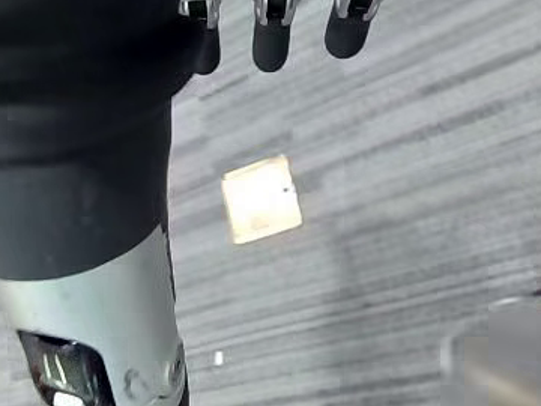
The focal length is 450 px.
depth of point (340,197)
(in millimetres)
Around 617 millimetres
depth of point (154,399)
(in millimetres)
Around 92 millimetres
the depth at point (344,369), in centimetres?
Around 58 centimetres
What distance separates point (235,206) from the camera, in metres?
Around 0.67 metres
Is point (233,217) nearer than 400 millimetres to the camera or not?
No
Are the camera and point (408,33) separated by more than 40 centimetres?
Yes
